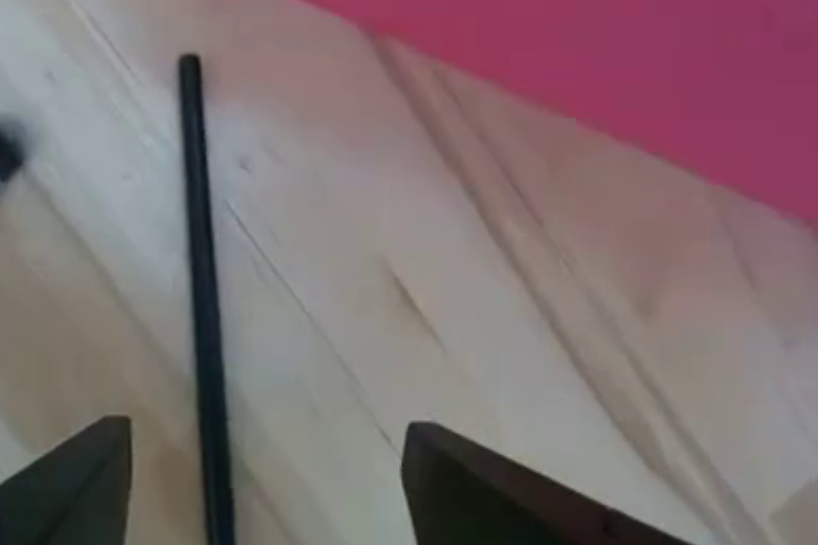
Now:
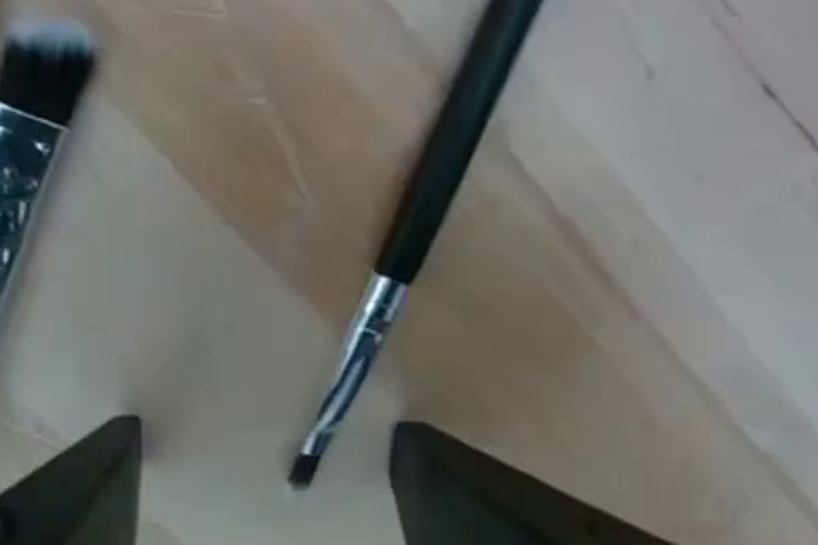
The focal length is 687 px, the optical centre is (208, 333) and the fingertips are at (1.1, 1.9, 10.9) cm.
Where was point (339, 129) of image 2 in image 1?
[143, 441]
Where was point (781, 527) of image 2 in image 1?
out of view
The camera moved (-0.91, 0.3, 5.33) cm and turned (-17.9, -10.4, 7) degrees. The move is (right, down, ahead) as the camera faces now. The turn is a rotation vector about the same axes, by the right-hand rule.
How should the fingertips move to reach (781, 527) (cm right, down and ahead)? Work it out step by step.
Same point in image 1: out of view, so can't triangulate
Depth by eye ≈ 11.9 cm
Right of the camera = (x − centre x) × depth ÷ focal length = (781 − 208) × 11.9 ÷ 687 = 9.9 cm
Down from the camera = (y − centre y) × depth ÷ focal length = (527 − 333) × 11.9 ÷ 687 = 3.4 cm
From the fingertips = (right, down, depth) − fingertips = (9.9, 3.4, 11.9) − (1.1, 1.9, 10.9) = (8.8, 1.5, 1.0) cm
Between the fingers? no
